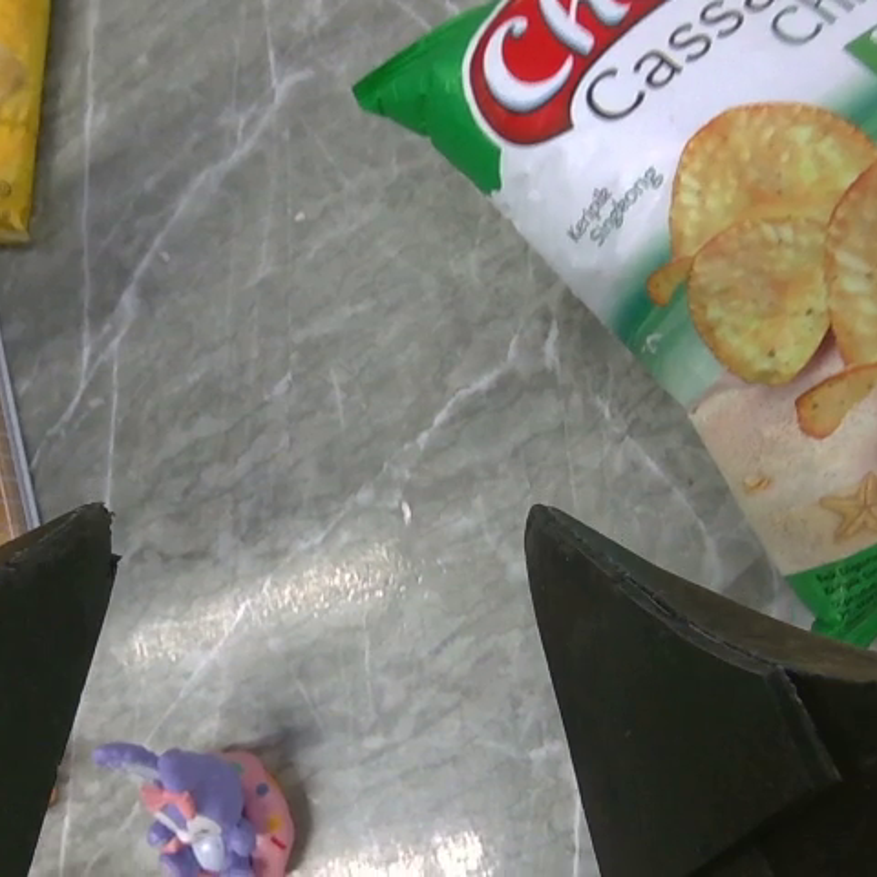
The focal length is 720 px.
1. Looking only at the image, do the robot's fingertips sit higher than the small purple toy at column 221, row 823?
yes
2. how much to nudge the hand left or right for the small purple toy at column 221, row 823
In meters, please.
left 0.040 m
